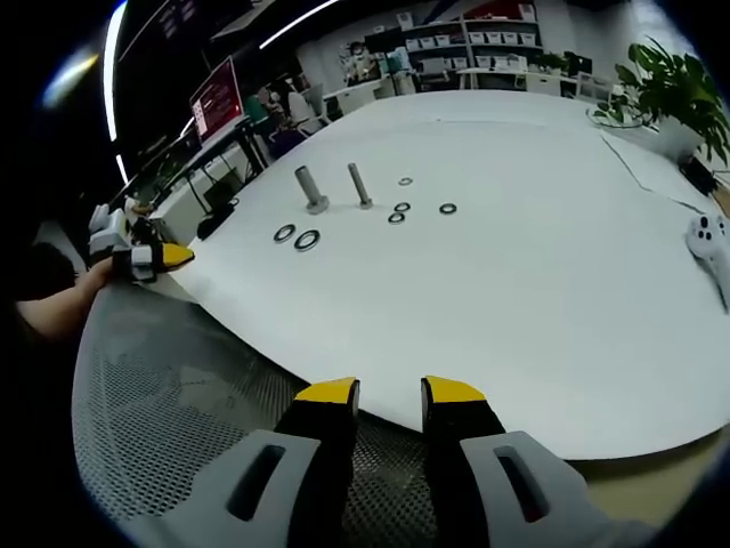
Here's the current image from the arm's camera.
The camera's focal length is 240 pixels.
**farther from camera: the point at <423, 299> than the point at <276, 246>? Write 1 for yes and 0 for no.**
0

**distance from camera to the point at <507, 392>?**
119 mm.

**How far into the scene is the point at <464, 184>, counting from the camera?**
271 mm.

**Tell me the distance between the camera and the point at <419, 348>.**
158 mm.

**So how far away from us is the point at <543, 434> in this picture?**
92 mm.

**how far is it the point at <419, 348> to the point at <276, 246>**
234 mm.

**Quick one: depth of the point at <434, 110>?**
579 mm.

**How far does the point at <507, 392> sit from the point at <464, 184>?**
239 mm.

